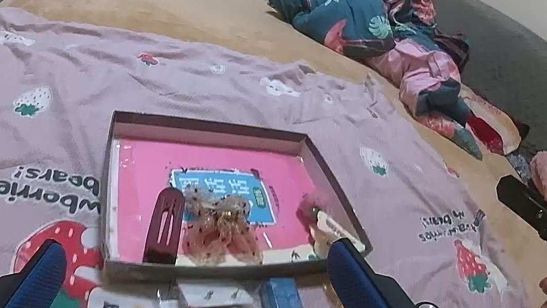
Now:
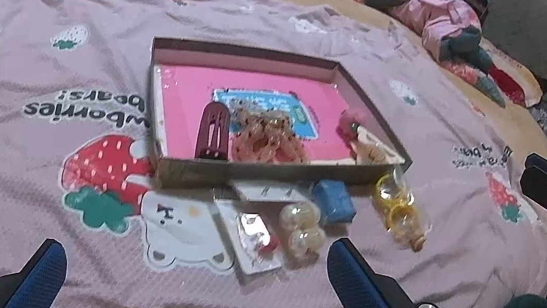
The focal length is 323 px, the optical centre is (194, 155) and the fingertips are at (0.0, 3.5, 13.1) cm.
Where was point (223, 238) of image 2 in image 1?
out of view
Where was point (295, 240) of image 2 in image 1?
out of view
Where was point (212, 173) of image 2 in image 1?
[157, 274]
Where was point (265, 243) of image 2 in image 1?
out of view
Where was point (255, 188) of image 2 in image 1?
[199, 291]
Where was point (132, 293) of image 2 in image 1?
out of view
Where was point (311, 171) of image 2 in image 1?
[260, 270]
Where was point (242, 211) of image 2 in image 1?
out of view
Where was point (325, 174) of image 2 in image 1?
[274, 272]
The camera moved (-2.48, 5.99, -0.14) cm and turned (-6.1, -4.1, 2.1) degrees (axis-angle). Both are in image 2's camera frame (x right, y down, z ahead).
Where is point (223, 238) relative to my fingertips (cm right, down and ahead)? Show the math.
Same point in image 1: out of view, so can't triangulate
Depth ~ 26.1 cm
Right of the camera ~ 2.4 cm
Down from the camera ~ 6.9 cm
From the fingertips = (right, down, depth) - fingertips = (2.4, 6.9, 26.1) - (0.0, 3.5, 13.1) = (2.4, 3.4, 13.0) cm
Is that point where the fingertips would close? no
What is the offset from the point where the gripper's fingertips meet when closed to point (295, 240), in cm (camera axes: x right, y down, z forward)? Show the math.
Same point in image 1: out of view, so can't triangulate
Depth ~ 24.7 cm
Right of the camera ~ 8.2 cm
Down from the camera ~ 6.9 cm
From the fingertips = (right, down, depth) - fingertips = (8.2, 6.9, 24.7) - (0.0, 3.5, 13.1) = (8.2, 3.4, 11.6) cm
Is that point where the fingertips would close? no
